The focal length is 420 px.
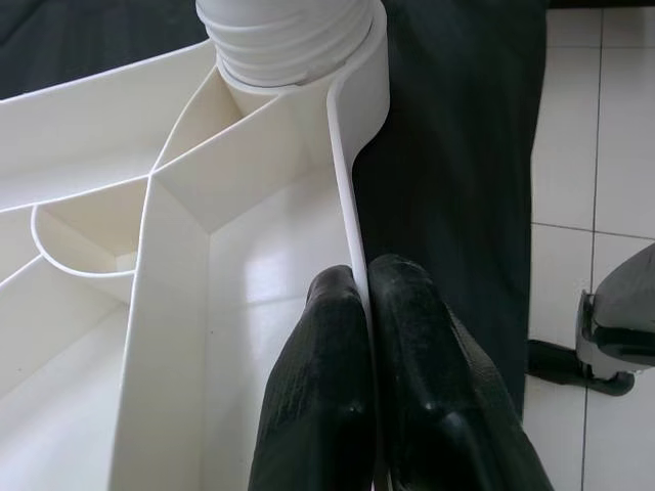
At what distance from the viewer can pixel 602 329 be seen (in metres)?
0.48

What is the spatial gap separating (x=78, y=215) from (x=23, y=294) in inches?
1.37

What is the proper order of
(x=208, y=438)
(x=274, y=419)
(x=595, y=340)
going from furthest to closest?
1. (x=595, y=340)
2. (x=208, y=438)
3. (x=274, y=419)

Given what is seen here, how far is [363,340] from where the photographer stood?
0.07m

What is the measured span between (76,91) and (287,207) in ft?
0.37

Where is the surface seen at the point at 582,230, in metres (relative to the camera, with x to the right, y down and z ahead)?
(0.498, -0.029, 0.827)

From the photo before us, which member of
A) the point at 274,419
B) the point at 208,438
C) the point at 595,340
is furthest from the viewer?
the point at 595,340

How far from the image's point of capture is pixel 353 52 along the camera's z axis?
133mm

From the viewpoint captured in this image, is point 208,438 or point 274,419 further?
point 208,438

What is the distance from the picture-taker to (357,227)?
9.8 cm

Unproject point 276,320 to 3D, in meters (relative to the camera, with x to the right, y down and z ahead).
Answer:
(-0.019, 0.025, 0.140)

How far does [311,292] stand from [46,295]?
0.12m

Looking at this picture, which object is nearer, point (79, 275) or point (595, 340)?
point (79, 275)

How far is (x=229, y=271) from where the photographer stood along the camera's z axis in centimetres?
15.5

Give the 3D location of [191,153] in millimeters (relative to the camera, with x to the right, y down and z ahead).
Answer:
(-49, -32, 145)

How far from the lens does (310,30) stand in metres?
0.12

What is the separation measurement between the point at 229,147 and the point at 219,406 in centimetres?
8.8

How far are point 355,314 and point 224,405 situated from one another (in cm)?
8.1

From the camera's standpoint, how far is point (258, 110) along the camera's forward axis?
14.2cm

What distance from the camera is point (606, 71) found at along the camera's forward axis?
3.000 ft

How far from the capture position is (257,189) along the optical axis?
16.4 cm

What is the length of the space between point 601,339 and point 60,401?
54.6cm

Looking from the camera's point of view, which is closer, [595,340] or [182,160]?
[182,160]
